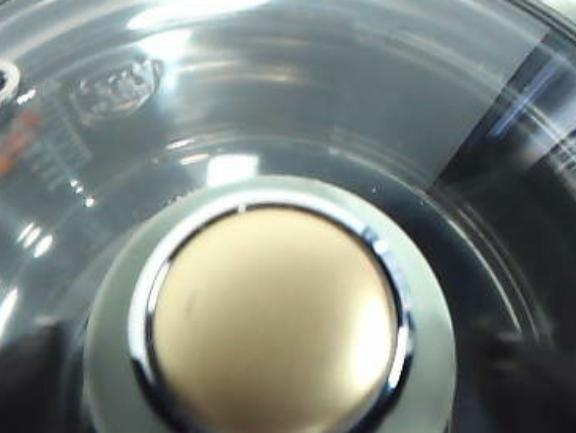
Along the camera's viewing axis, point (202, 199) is 12.3 centimeters out.
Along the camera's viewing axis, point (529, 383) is 11.3 centimeters out.
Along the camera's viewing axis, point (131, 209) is 20.2 centimeters out.
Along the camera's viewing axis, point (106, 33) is 19.4 centimeters out.
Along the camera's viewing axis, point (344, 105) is 20.5 centimeters out.
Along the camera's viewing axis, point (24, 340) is 11.9 centimeters out.
